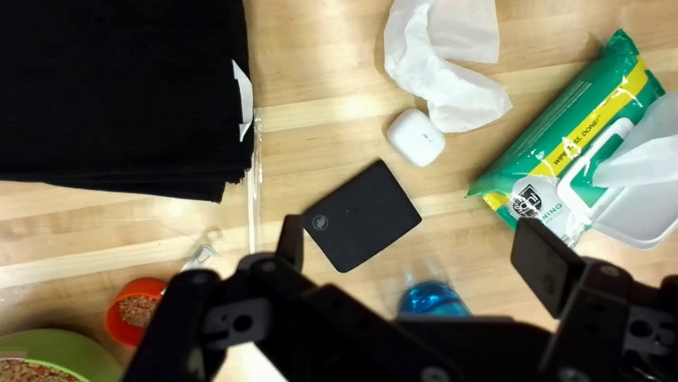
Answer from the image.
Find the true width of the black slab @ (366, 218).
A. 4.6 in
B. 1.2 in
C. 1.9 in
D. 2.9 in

A

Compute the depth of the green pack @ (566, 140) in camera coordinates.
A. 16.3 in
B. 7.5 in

A

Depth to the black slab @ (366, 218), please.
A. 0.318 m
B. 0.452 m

B

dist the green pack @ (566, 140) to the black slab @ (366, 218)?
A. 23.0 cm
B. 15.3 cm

A

